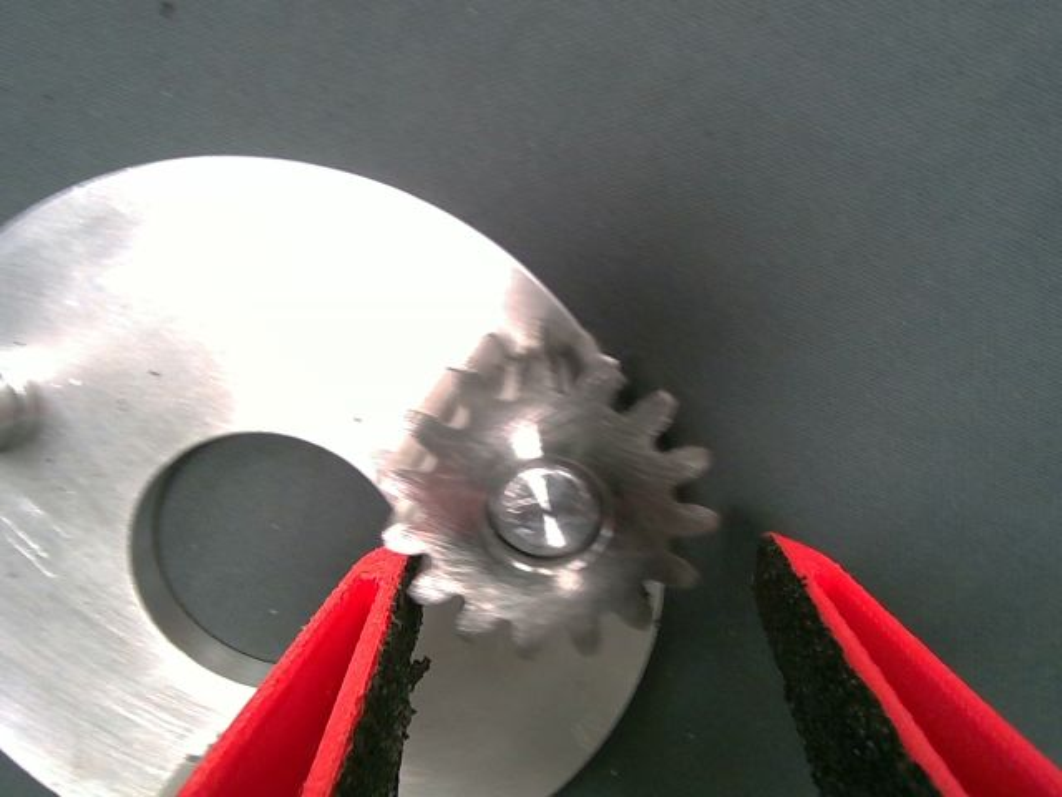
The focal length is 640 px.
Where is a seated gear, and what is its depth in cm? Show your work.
Position in the image: (548, 500)
Endpoints: (429, 466), (692, 536)
Span in pixels = √((692 − 429)² + (536 − 466)²) = 272 px
True span ≈ 3.6 cm
Depth = focal length × true span ÷ span in pixels = 640 × 3.6 ÷ 272 = 8.5 cm
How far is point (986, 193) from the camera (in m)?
0.10
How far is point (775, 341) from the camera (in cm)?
10.8
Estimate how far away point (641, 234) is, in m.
0.10
